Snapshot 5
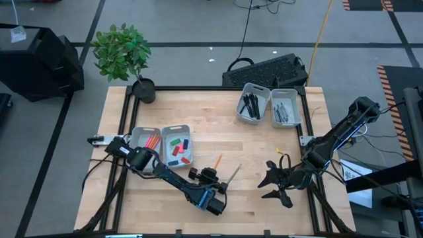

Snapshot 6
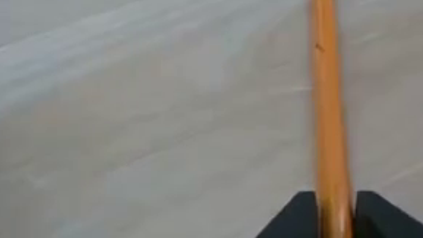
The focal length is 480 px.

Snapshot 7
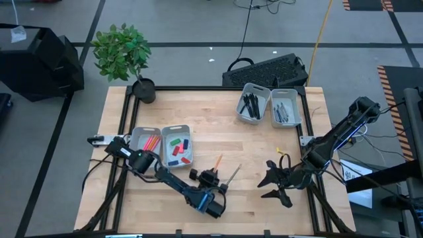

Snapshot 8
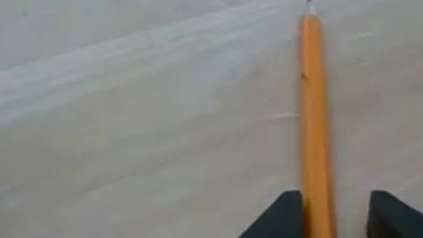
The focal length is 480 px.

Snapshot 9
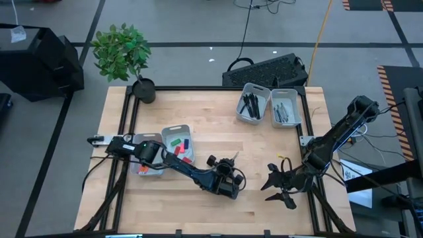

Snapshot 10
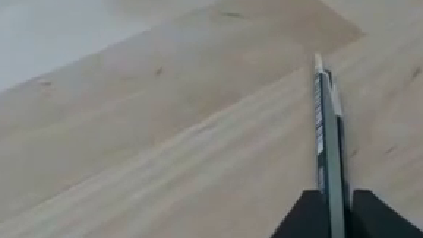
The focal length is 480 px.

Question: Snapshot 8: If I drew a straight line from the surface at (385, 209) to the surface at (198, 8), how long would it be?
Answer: About 3.3 inches.

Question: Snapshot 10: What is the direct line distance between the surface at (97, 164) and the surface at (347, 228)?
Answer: 2.2 inches or so.

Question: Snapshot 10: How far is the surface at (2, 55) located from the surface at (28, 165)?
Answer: It's about 1.7 inches.

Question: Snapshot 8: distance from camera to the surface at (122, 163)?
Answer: Its depth is about 4.3 inches.

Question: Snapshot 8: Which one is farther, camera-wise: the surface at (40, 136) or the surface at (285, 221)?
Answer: The surface at (40, 136) is further away.

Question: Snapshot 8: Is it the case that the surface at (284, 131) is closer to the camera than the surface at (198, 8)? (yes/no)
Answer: yes

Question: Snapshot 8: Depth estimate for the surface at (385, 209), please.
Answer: Around 3.4 inches.

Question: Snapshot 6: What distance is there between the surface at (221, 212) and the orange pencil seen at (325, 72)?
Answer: Roughly 1.6 inches.

